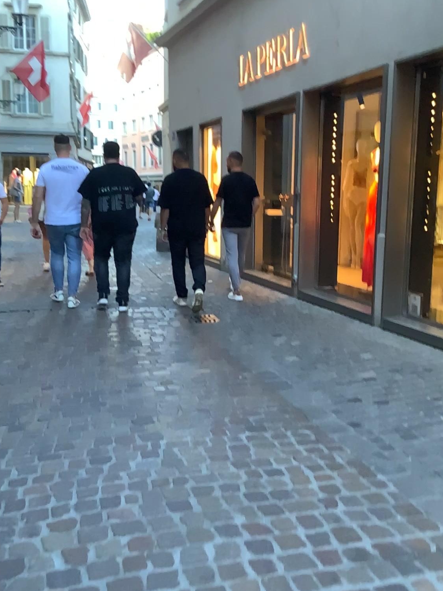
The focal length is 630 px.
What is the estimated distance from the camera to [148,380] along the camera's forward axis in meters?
4.19

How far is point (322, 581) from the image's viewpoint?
2.04m

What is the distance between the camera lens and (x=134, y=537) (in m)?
2.29

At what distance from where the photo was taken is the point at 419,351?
4.62 m

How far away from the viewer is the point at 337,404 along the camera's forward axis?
3.81 metres

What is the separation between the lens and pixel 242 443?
10.6 feet

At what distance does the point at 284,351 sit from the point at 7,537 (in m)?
2.90

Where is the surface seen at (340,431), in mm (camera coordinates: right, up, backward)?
(645, -736, -3389)

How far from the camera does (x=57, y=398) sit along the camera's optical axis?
152 inches

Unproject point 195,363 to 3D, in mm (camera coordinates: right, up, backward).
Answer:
(-186, -496, -4605)

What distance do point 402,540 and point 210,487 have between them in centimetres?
83

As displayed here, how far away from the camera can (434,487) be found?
108 inches

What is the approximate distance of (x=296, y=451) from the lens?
10.2ft

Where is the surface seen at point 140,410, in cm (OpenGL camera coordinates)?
(-47, -66, -365)
